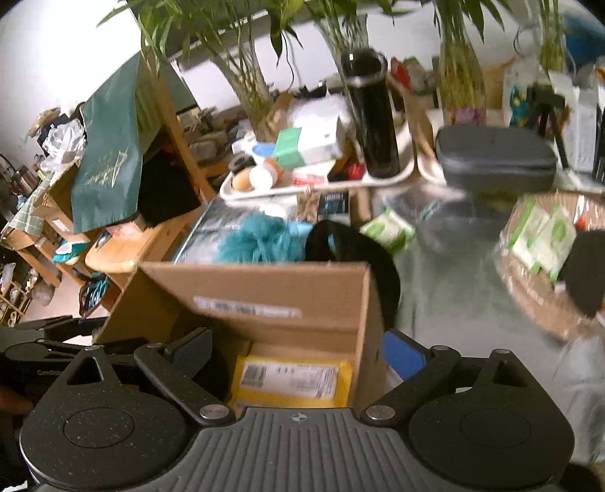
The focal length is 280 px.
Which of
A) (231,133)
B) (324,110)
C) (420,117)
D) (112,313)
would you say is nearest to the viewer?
(112,313)

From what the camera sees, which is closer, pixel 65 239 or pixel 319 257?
pixel 319 257

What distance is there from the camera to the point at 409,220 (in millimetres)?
418

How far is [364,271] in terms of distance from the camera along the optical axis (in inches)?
7.44

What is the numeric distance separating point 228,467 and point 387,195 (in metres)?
0.484

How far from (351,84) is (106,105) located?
87.5cm

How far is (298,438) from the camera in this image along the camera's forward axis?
0.049 meters

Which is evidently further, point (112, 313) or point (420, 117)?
point (420, 117)

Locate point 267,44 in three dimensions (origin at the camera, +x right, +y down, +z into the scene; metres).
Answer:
(-0.131, -0.893, 0.900)

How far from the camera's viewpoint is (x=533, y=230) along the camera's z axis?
28.5 cm

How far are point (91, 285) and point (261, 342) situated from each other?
1.029 m

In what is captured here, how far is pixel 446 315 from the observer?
0.313m

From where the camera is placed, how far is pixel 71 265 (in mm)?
902

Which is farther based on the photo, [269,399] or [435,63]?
[435,63]

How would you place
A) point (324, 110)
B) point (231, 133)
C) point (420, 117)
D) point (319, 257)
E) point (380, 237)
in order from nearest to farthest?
1. point (319, 257)
2. point (380, 237)
3. point (420, 117)
4. point (324, 110)
5. point (231, 133)

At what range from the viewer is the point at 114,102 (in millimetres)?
683

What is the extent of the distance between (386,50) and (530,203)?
0.803 m

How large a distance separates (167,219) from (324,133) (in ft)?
1.691

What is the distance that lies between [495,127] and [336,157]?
312 mm

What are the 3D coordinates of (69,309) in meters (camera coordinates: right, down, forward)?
(-1.694, 0.336, 1.558)

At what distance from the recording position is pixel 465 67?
38.8 centimetres

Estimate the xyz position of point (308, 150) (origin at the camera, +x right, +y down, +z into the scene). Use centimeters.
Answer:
(1.7, -20.8, 49.8)

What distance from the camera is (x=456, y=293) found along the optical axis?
1.060 feet
